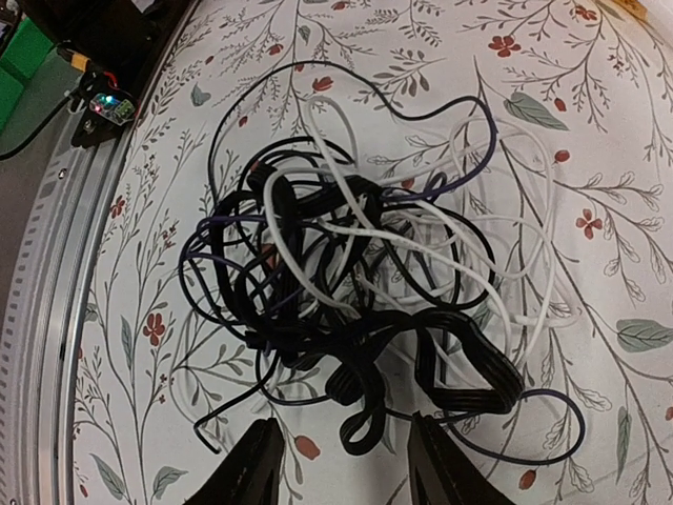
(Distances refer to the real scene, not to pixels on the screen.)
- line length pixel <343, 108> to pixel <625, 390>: 18.0 cm.
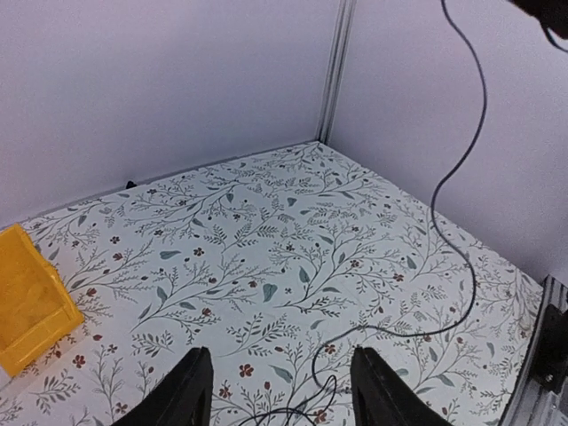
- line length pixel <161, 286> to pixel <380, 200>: 47.3 cm.
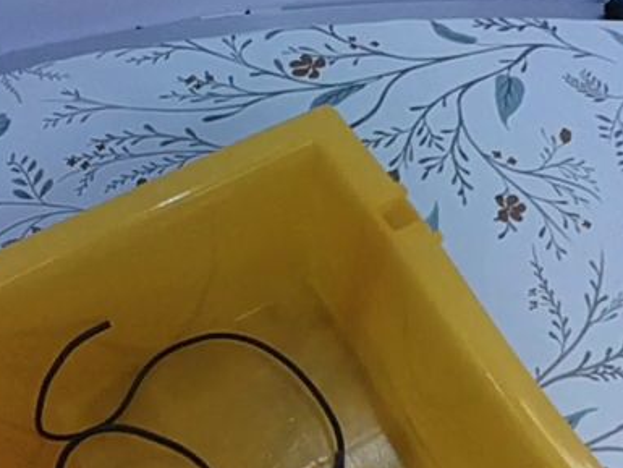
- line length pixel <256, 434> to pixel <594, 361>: 12.1 cm.
